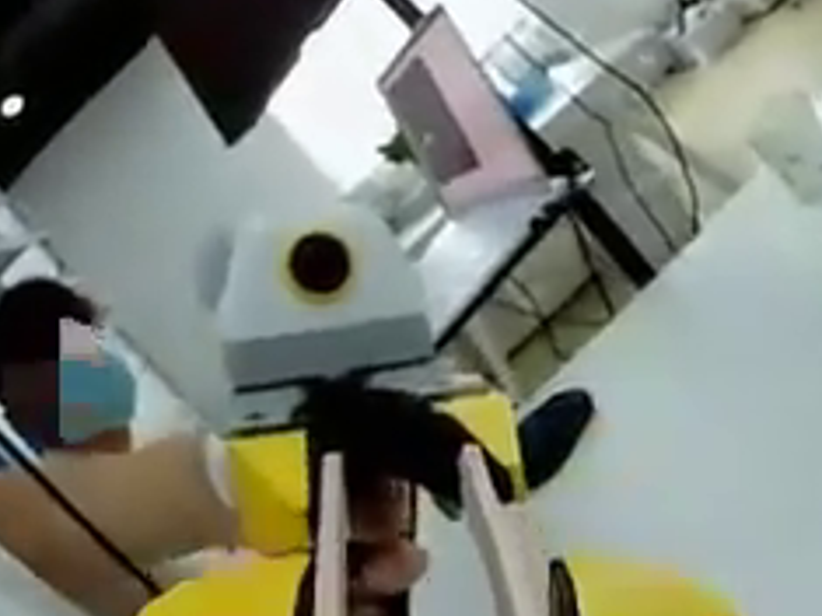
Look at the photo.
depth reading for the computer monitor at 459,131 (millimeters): 914
